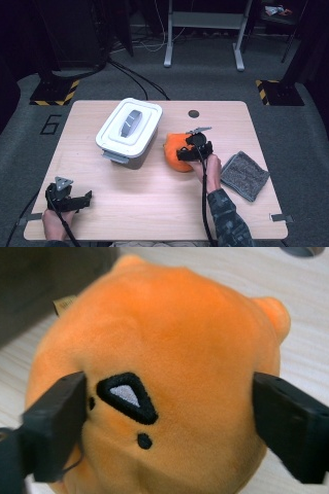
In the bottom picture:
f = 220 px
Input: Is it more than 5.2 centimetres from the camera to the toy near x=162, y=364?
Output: Yep.
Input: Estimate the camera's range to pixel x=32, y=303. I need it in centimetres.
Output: 19.9 centimetres.
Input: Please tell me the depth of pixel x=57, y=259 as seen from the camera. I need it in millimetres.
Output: 220 millimetres.
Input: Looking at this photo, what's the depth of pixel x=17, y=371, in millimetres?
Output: 178 millimetres.
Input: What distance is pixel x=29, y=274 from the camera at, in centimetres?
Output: 21.2 centimetres.
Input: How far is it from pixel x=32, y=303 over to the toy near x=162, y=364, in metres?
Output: 0.181 metres.
